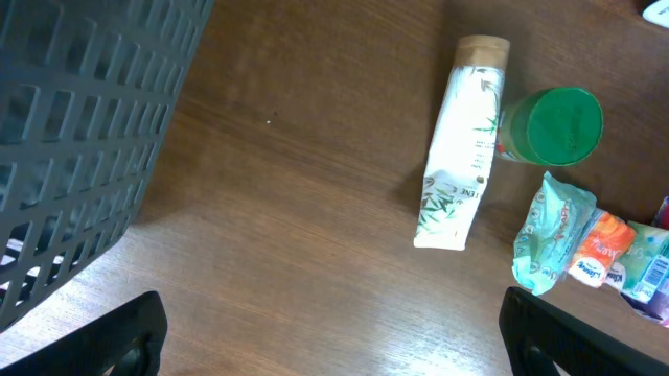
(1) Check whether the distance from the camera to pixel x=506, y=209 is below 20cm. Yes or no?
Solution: No
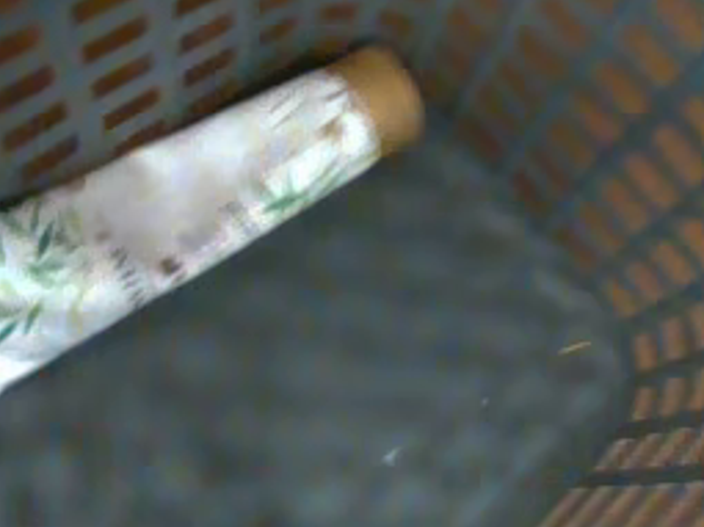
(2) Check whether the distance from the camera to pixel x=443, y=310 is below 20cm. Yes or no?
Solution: No
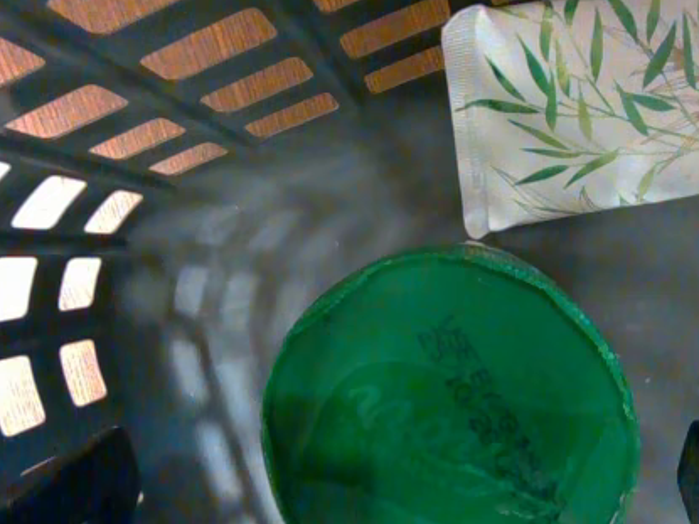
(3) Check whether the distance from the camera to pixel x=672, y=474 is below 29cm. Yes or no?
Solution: Yes
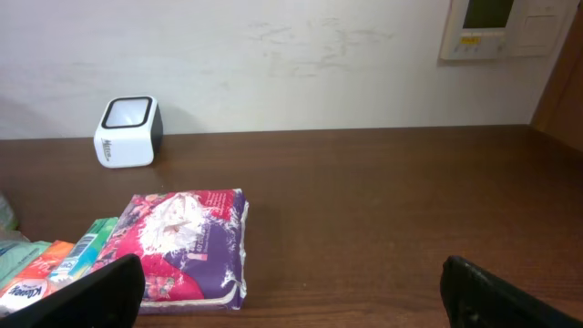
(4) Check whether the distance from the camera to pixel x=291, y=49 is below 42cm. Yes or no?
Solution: No
